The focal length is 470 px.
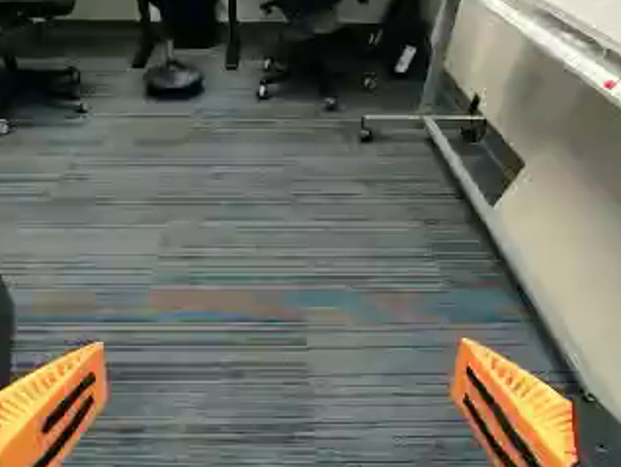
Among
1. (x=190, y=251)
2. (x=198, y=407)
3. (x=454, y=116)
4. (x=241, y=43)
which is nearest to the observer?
(x=198, y=407)

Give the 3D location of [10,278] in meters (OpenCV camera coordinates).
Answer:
(-0.919, 0.137, 1.341)

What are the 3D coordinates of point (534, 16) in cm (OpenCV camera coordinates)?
(59.4, -58.1, 132.4)

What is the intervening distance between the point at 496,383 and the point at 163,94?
2.531 metres

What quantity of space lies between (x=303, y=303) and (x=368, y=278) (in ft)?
0.769

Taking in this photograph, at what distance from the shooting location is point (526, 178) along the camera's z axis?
1587 mm

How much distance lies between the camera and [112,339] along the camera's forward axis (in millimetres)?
1212

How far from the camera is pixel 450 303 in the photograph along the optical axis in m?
1.416

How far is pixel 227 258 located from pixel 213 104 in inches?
45.78

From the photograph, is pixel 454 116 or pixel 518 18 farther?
pixel 454 116

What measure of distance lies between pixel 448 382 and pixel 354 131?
132.9 centimetres

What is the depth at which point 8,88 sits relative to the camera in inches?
83.63

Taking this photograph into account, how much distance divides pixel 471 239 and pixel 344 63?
66.50 inches

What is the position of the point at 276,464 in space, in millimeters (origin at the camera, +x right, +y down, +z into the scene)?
(-77, 507, 1001)

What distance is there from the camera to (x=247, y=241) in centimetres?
156.4

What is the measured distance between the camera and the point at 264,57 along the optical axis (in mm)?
2893

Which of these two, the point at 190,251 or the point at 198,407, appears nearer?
the point at 198,407

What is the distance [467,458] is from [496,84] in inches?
63.68

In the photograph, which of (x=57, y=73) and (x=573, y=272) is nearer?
(x=573, y=272)

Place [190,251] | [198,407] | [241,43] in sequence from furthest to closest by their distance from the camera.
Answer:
[241,43]
[190,251]
[198,407]

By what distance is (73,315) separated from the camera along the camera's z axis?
49.46 inches

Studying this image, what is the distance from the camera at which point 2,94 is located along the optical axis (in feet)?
6.859

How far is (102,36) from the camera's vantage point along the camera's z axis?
302.6 cm
